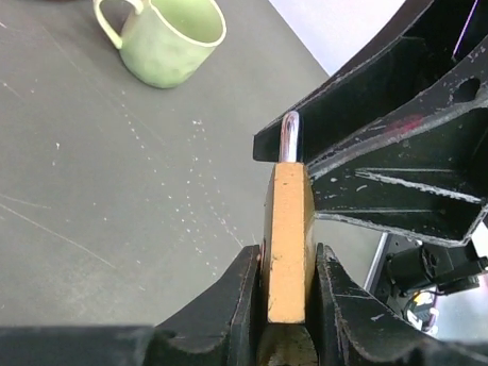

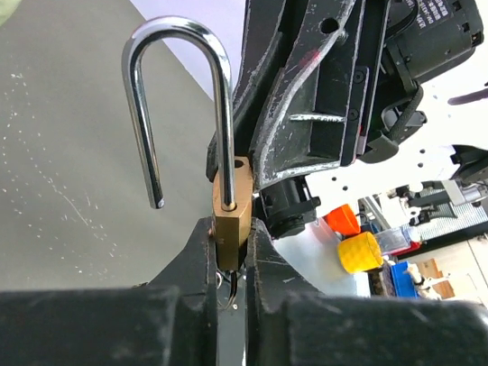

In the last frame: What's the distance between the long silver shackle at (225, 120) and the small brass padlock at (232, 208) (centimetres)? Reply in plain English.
2.9 centimeters or so.
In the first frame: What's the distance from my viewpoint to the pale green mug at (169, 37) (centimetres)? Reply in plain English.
Looks like 41.6 centimeters.
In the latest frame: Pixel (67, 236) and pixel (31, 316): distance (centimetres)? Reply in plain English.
Approximately 35.2 centimeters.
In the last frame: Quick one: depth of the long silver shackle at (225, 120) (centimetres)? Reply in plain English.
That's 9.9 centimeters.
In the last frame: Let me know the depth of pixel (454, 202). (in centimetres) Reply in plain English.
Roughly 93.8 centimeters.
